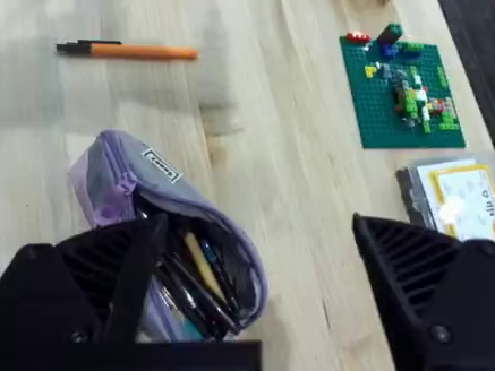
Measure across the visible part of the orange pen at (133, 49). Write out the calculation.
Physical span ≈ 14.5 cm
Opposite edges: (57, 46), (196, 53)
Apparent span = √((196 − 57)² + (53 − 46)²) = 139 px
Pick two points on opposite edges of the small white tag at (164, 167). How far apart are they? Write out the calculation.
Physical span ≈ 3.8 cm
Opposite edges: (146, 150), (177, 179)
Apparent span = √((177 − 146)² + (179 − 150)²) = 42 px
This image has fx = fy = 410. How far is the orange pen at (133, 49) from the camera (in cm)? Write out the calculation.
Depth = focal length × physical span ÷ apparent span = 410 × 14.5 ÷ 139 = 42.8 cm
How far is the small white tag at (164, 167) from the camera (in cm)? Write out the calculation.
Depth = focal length × physical span ÷ apparent span = 410 × 3.8 ÷ 42 = 37.1 cm
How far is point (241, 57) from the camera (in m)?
0.499
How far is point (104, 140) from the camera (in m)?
0.344
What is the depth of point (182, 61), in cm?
47.3
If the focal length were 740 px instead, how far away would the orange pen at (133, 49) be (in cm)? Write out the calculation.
Depth = focal length × physical span ÷ apparent span = 740 × 14.5 ÷ 139 = 77.2 cm
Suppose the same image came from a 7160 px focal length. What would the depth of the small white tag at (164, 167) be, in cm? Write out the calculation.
Depth = focal length × physical span ÷ apparent span = 7160 × 3.8 ÷ 42 = 647.8 cm
